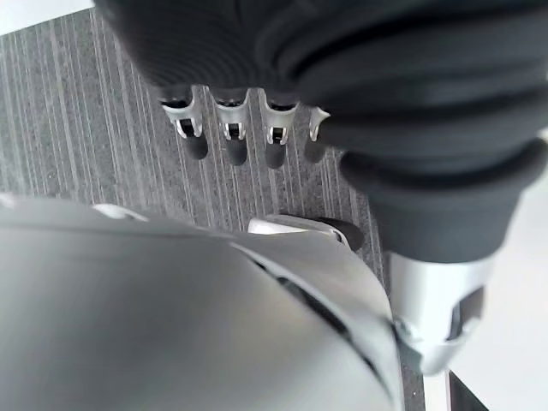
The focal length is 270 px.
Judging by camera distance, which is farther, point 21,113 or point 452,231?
point 21,113

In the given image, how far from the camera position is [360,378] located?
68mm

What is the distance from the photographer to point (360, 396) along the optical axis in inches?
2.63

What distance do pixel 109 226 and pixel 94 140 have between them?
69.2 centimetres

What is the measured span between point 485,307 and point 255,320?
435 millimetres

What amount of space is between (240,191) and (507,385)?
1.728 ft

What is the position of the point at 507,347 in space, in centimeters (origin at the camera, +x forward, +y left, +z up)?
(33.5, -28.2, -15.8)

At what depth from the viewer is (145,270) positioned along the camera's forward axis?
0.06m

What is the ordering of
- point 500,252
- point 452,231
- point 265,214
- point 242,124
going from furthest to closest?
point 265,214 → point 500,252 → point 242,124 → point 452,231

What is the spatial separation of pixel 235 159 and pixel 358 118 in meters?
0.18

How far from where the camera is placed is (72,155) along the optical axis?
620 millimetres

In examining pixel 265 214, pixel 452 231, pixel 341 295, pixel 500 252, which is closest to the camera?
pixel 452 231

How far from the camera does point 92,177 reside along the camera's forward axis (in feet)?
2.03

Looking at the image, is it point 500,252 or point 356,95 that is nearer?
point 356,95

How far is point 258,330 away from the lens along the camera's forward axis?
6.0 centimetres

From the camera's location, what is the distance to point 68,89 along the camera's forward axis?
2.005 ft

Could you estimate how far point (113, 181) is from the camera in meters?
0.61

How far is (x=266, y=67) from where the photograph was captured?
6.4 cm

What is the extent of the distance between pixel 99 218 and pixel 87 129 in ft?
2.31

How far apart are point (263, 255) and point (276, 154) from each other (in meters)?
0.14

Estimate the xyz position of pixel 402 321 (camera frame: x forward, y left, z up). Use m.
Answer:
(0.078, -0.035, -0.029)

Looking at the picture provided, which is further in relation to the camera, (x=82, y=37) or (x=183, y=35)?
(x=82, y=37)

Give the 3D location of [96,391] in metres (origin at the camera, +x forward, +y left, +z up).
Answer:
(0.040, 0.028, -0.026)
